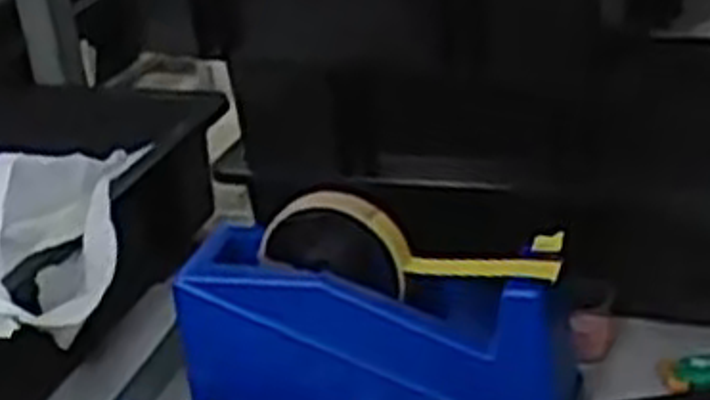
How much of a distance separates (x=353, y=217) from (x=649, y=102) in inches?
6.11

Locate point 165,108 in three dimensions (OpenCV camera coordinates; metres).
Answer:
(-0.129, -0.063, 0.854)

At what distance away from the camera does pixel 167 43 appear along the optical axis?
733 millimetres

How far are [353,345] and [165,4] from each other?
8.80 inches

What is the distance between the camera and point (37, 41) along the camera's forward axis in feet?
2.97

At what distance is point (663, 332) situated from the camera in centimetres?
67.0

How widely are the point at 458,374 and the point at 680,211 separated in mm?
139

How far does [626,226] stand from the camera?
646mm

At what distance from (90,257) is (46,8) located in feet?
0.89

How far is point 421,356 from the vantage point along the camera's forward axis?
0.61m

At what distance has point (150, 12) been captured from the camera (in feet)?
2.36

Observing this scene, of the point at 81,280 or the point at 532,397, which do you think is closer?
the point at 532,397

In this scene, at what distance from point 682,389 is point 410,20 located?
0.23 m

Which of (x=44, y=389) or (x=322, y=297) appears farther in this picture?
(x=44, y=389)

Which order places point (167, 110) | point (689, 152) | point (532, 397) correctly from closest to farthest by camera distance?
point (532, 397), point (689, 152), point (167, 110)

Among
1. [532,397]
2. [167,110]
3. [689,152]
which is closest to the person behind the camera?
[532,397]

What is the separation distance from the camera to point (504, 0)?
55.7 cm

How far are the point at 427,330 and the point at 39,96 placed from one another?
40.8 centimetres

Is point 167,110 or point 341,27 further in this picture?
point 167,110

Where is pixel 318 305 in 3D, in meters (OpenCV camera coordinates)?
(-0.018, 0.052, 0.619)

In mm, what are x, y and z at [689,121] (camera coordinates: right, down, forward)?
(167, -39, 644)

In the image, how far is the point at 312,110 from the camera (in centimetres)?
70.8

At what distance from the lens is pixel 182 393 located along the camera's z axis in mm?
672
